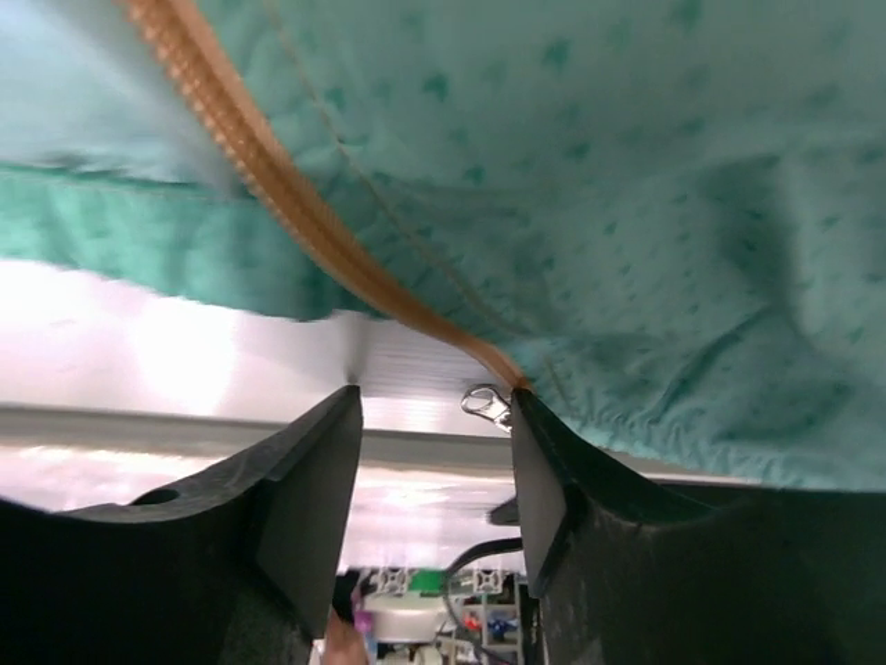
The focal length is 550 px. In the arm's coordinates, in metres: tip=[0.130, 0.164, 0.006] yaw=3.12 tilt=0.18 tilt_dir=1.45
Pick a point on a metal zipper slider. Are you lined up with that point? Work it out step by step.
Metal zipper slider: pixel (485, 402)
Spot straight below the gripper: (434, 386)
Offset right in the image ≈ 0.014 m
Offset up in the image ≈ -0.008 m
Image right, in the arm's axes = (cos(yaw), sin(yaw)) = (cos(3.12), sin(3.12)) = (-1.000, 0.022)
Image up, in the arm's axes = (-sin(yaw), cos(yaw)) = (-0.022, -1.000)
Move = offset right × image right + offset up × image up = 0.014 × (-1.000, 0.022) + (-0.008) × (-0.022, -1.000) = (-0.014, 0.008) m
New position = tip + move = (0.130, 0.164) + (-0.014, 0.008) = (0.116, 0.172) m
Distance to move = √((-0.014)² + 0.008²) = 0.016 m
Lined up (within 0.02 m)? 0.016 < 0.02, so yes
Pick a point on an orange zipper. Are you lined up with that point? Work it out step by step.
Orange zipper: pixel (173, 27)
Spot straight below the gripper: (434, 386)
Offset right in the image ≈ -0.026 m
Offset up in the image ≈ 0.103 m
Image right, in the arm's axes = (cos(yaw), sin(yaw)) = (cos(3.12), sin(3.12)) = (-1.000, 0.022)
Image up, in the arm's axes = (-sin(yaw), cos(yaw)) = (-0.022, -1.000)
Move = offset right × image right + offset up × image up = -0.026 × (-1.000, 0.022) + 0.103 × (-0.022, -1.000) = (0.024, -0.104) m
New position = tip + move = (0.130, 0.164) + (0.024, -0.104) = (0.154, 0.060) m
Distance to move = √(0.024² + (-0.104)²) = 0.107 m
Lined up (within 0.02 m)? 0.107 ≥ 0.02, so no
